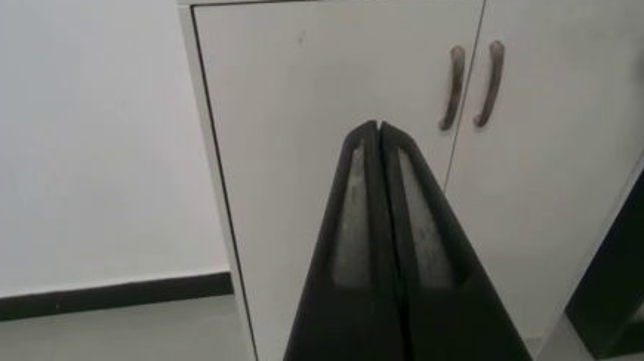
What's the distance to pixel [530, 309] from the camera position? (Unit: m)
Close to 0.594 meters.
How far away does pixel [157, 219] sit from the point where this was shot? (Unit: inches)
About 27.3 inches from the camera.
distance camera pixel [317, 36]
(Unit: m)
Close to 0.306 meters.
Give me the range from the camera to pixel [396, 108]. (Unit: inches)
It's 14.1 inches away.
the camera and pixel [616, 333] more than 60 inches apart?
No
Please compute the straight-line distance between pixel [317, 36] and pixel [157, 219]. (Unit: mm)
Best guess: 472 millimeters.
